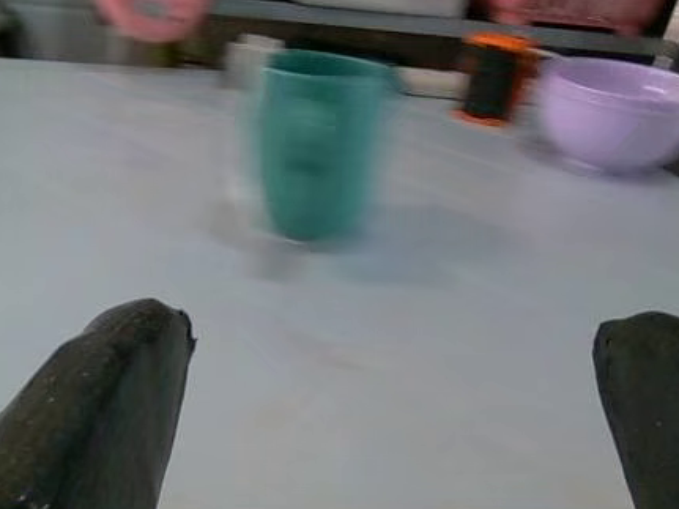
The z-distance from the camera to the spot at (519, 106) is 70 centimeters.
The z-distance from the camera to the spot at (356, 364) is 27 centimeters.
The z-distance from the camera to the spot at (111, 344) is 8 centimeters.
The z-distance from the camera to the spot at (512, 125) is 69 centimeters.
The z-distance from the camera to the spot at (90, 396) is 7 centimeters.
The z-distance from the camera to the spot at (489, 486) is 21 centimeters.
